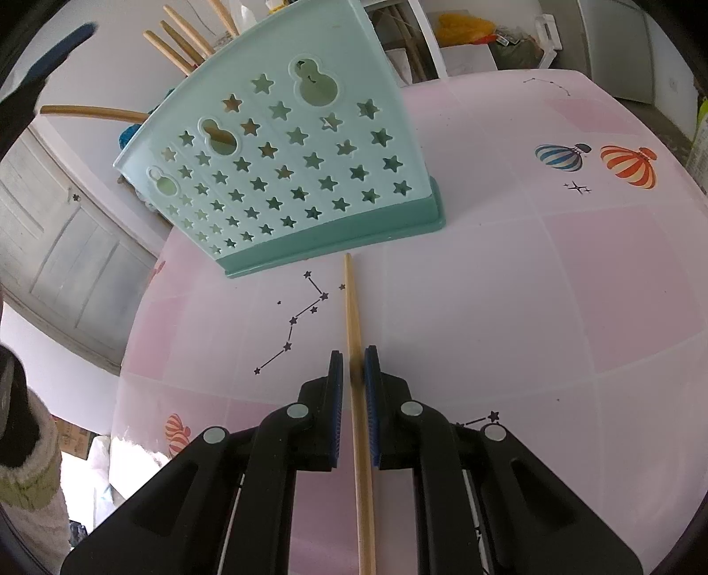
In this image, the depth of pixel <202, 267> is roughly 10.1in.
In this image, the depth of pixel <259, 173> is roughly 5.2in.
The range from the camera to pixel <120, 356> is 49.2in.
Of pixel <307, 343> and pixel <293, 248>, the one with the larger depth is pixel <293, 248>.
